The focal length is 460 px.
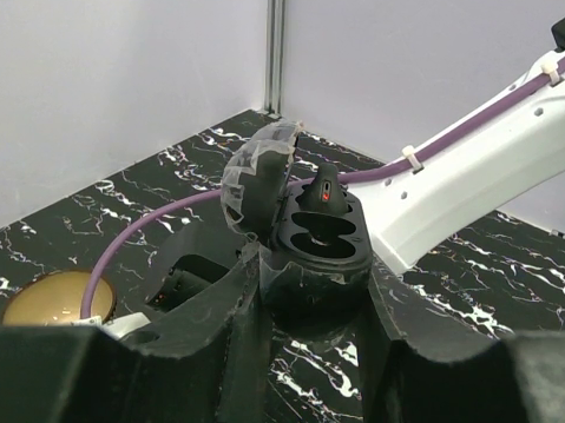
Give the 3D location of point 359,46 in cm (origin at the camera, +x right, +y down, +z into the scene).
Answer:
(14.7, -31.6, 85.7)

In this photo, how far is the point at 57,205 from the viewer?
728 mm

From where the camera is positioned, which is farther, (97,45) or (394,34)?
(394,34)

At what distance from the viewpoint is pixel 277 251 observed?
3.93 inches

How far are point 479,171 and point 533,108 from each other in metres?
0.048

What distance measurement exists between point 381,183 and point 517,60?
54.1 cm

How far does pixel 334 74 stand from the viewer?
0.920 meters

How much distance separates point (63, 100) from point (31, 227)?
18.8 centimetres

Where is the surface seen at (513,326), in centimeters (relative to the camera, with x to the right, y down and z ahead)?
(29.7, 14.9, 57.2)

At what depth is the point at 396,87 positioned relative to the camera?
0.850 metres

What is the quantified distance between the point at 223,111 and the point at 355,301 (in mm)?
897

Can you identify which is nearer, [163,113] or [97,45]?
[97,45]

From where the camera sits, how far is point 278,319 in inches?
4.18

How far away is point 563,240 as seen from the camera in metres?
0.706

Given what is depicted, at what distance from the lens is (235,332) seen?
0.081 meters

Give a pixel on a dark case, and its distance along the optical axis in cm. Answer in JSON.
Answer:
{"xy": [321, 243], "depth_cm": 10.8}

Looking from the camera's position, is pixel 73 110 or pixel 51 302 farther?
pixel 73 110

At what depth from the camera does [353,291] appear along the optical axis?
0.329 ft
